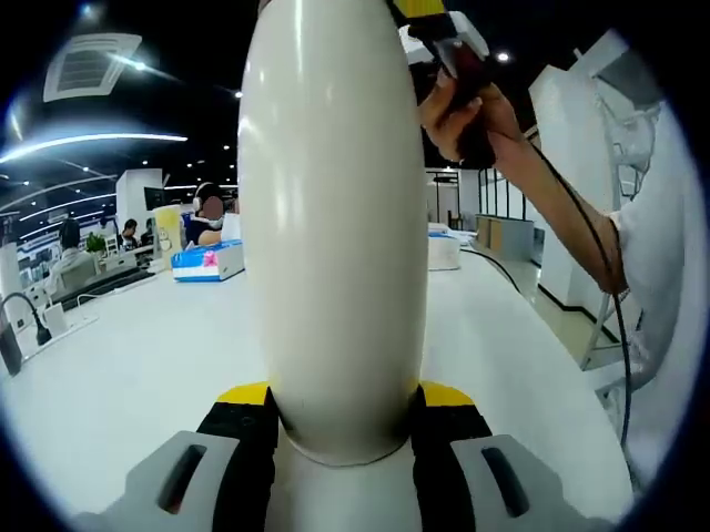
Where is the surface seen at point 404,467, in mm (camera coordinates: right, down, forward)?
(21, 84, 76)

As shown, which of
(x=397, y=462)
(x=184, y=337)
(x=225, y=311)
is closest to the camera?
(x=397, y=462)

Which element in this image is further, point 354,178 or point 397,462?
point 397,462

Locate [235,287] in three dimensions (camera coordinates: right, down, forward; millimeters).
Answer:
(-184, 20, 329)

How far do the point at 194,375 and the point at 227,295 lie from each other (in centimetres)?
18.3

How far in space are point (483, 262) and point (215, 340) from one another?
463mm

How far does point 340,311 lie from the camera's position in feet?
0.206

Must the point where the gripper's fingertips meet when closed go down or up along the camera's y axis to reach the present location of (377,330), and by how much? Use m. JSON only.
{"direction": "up", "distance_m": 0.034}

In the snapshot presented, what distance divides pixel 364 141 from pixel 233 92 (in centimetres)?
392.3

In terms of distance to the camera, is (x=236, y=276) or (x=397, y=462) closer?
(x=397, y=462)

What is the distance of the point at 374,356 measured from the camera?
68 mm

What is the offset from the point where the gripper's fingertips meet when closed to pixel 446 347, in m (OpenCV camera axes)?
(0.073, 0.006, 0.042)

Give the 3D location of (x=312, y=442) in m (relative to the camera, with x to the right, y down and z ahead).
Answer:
(-0.018, 0.070, 0.078)

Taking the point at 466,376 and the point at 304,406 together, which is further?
the point at 466,376

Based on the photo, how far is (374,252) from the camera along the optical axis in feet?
0.200

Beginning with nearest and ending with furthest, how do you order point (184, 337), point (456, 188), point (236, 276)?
point (184, 337), point (236, 276), point (456, 188)

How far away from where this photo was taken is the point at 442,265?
37.7cm

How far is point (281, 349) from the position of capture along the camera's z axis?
0.228 feet

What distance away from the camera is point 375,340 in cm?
6.7

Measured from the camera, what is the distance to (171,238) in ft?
1.619

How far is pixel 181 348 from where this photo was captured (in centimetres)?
16.0

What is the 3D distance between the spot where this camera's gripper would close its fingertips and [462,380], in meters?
0.071

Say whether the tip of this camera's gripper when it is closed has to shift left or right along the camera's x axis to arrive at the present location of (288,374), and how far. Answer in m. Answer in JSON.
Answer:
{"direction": "left", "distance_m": 0.020}

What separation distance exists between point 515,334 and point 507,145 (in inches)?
6.32

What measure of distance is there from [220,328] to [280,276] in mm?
188

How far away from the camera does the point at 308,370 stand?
2.67 inches
